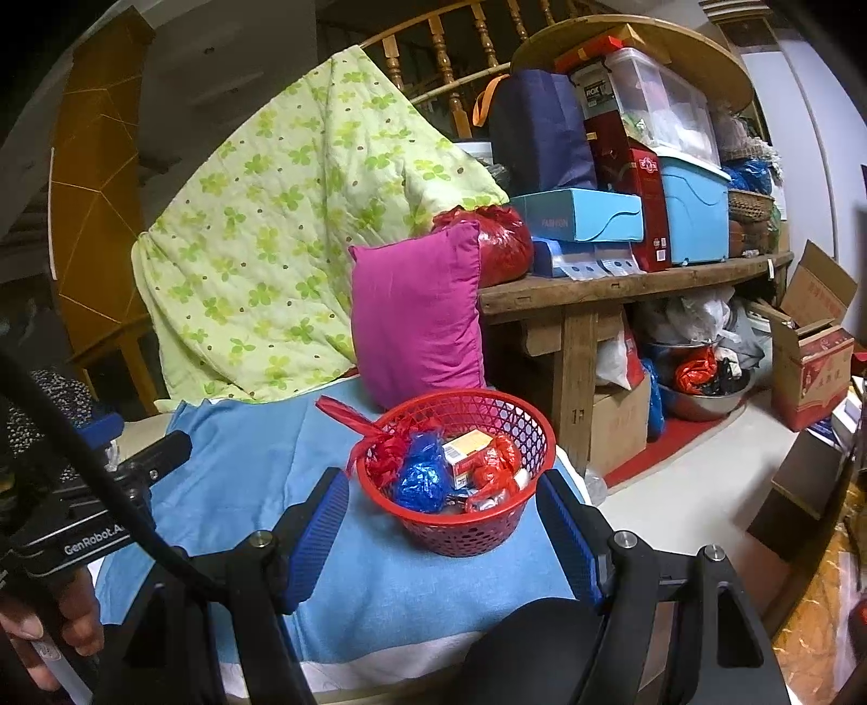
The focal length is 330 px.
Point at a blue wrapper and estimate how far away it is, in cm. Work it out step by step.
Position in the image: (422, 486)
Endpoints: (403, 462), (449, 482)
Apparent size = √((449 - 403)² + (482 - 462)²) = 50 px
Actual size ≈ 5.9 cm
Distance = focal length × actual size / apparent size = 330 × 5.9 / 50 = 38.9 cm
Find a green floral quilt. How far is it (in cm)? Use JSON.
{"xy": [245, 265], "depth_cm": 107.3}
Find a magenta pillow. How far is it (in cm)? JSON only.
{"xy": [416, 334], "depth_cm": 54.6}
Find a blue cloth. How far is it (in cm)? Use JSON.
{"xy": [383, 591], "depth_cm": 35.9}
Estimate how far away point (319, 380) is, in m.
1.09
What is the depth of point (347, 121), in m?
0.87
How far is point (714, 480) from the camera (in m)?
0.80
